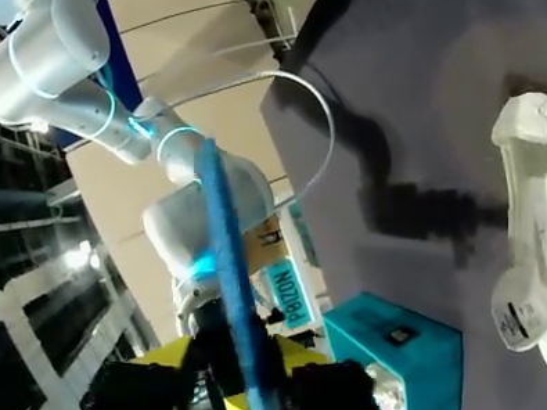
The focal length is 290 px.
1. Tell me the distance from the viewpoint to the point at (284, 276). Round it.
The depth is 164 cm.
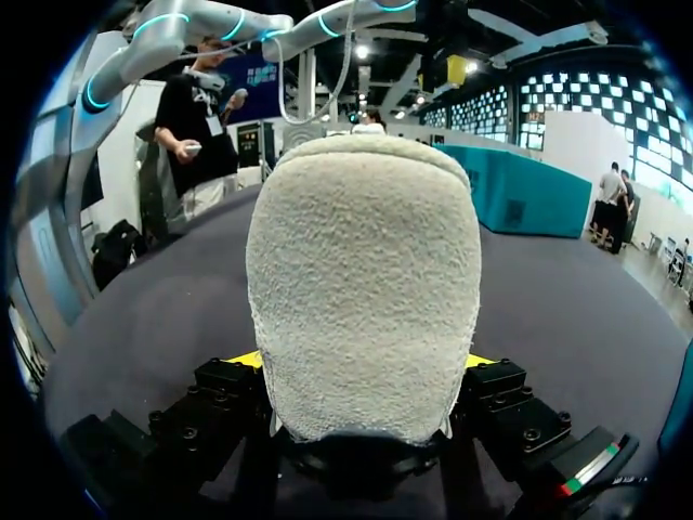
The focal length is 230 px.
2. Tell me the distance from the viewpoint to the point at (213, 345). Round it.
The depth is 14 cm.
